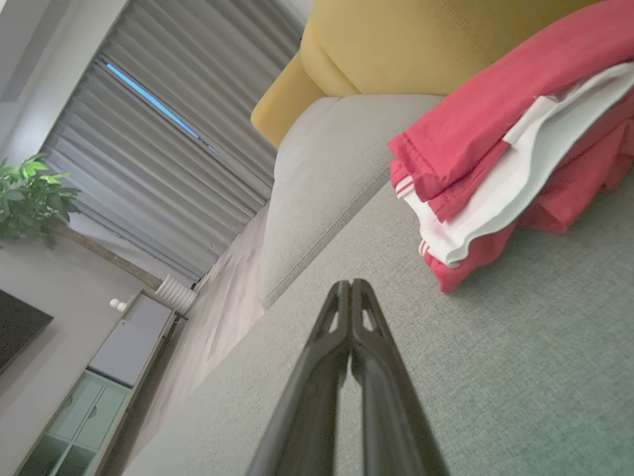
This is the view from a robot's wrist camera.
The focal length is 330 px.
Identify the one closer to the camera: point (294, 283) or point (366, 150). Answer in JSON.
=> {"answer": "point (294, 283)"}
Distance from camera to point (260, 58): does it exceed 260cm? Answer in JSON.
=> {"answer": true}
Estimate how far from the lens point (6, 135) is. Report lengths in centimeters. Answer in JSON.
=> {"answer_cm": 332}
Can you see whether point (537, 388) or point (333, 65) is farther from the camera? Answer in JSON.
=> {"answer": "point (333, 65)"}
How much is the distance from point (294, 283) to point (537, 388)? Report lengths in centimeters. Answer in JSON.
=> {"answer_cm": 34}
Estimate depth: point (154, 38). Report lengths in centimeters. Answer in JSON.
=> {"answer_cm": 320}
What distance separates point (6, 135) from point (260, 58)? Report lengths in centimeters. Answer in JSON.
=> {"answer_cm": 254}
Taking depth into account, what's the distance between point (154, 38) and point (366, 150)? Report lengths in centimeters. Answer in JSON.
=> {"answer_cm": 343}
